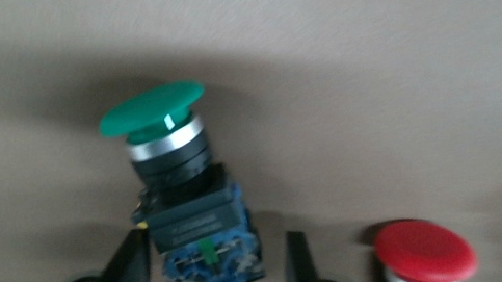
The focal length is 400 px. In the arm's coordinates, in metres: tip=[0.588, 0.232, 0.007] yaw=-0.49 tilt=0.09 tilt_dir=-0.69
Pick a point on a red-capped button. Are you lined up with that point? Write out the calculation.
Red-capped button: at (424, 257)
Where the gripper would land: (220, 253)
Error right in the image ≈ 0.085 m
Error up in the image ≈ -0.004 m
Image right, in the arm's axes = (cos(yaw), sin(yaw)) = (cos(-0.49), sin(-0.49)) = (0.882, -0.471)
Image up, in the arm's axes = (-sin(yaw), cos(yaw)) = (0.471, 0.882)
Move = error right × image right + error up × image up = 0.085 × (0.882, -0.471) + (-0.004) × (0.471, 0.882) = (0.073, -0.044) m
Goal = tip + move = (0.588, 0.232) + (0.073, -0.044) = (0.661, 0.188) m
Distance to move = √(0.073² + (-0.044)²) = 0.085 m
Lined up (within 0.02 m)? 0.085 ≥ 0.02, so no
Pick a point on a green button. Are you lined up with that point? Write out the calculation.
Green button: at (166, 168)
Where the gripper would land: (220, 253)
Error right in the image ≈ -0.019 m
Error up in the image ≈ 0.041 m
Image right, in the arm's axes = (cos(yaw), sin(yaw)) = (cos(-0.49), sin(-0.49)) = (0.882, -0.471)
Image up, in the arm's axes = (-sin(yaw), cos(yaw)) = (0.471, 0.882)
Move = error right × image right + error up × image up = -0.019 × (0.882, -0.471) + 0.041 × (0.471, 0.882) = (0.003, 0.045) m
Goal = tip + move = (0.588, 0.232) + (0.003, 0.045) = (0.591, 0.277) m
Distance to move = √(0.003² + 0.045²) = 0.045 m
Lined up (within 0.02 m)? 0.045 ≥ 0.02, so no
